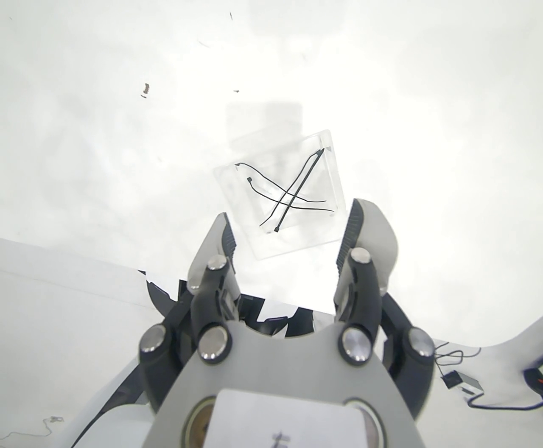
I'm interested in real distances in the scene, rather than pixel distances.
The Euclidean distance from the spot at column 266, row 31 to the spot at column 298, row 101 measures 53 mm.
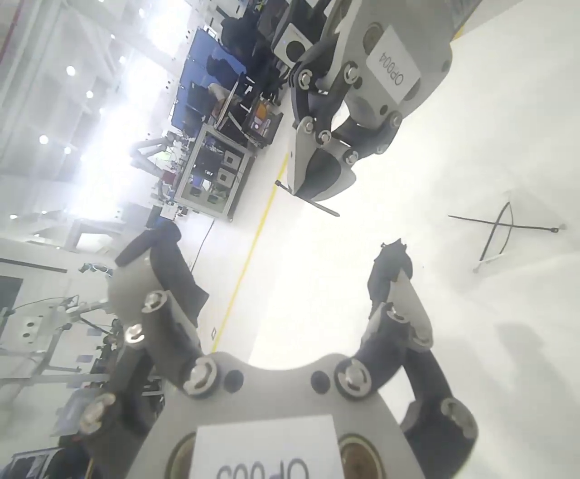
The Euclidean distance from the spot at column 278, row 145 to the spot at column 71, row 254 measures 5163 mm.
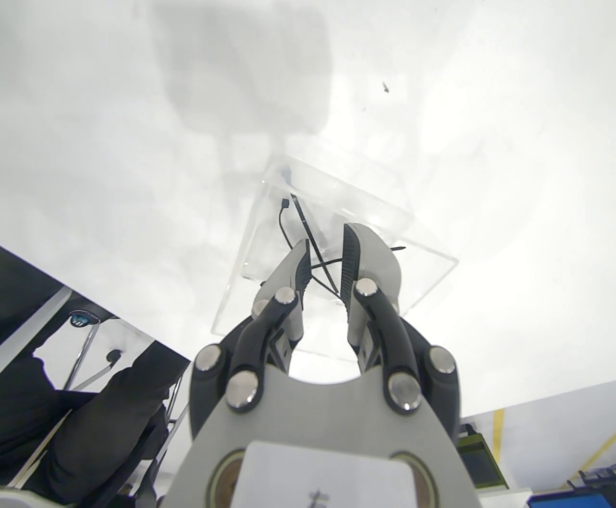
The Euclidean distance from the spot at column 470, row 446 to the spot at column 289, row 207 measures 3129 mm.
